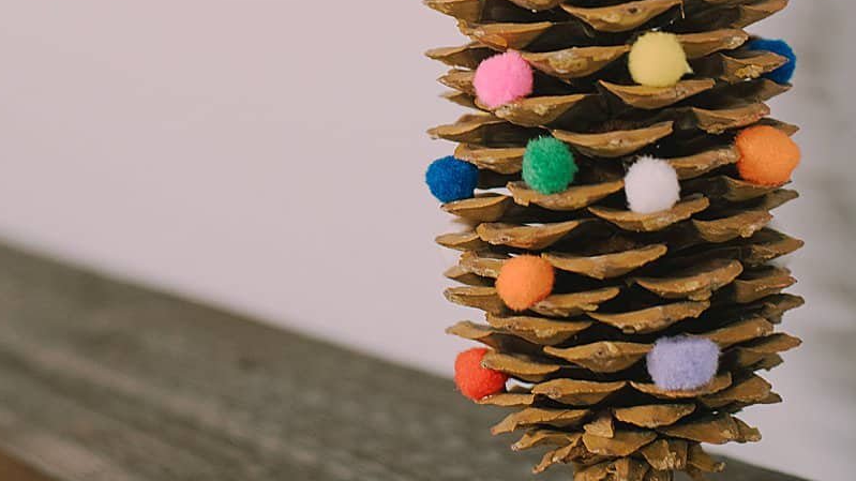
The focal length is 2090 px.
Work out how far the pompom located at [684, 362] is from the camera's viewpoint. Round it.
roughly 40 cm

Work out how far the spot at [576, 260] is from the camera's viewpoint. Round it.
roughly 40 cm

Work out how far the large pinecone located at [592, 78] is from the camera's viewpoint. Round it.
roughly 41 cm

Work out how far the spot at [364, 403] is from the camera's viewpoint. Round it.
roughly 56 cm

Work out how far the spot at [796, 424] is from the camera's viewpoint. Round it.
roughly 49 cm

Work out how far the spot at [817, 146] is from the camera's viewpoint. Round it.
roughly 47 cm

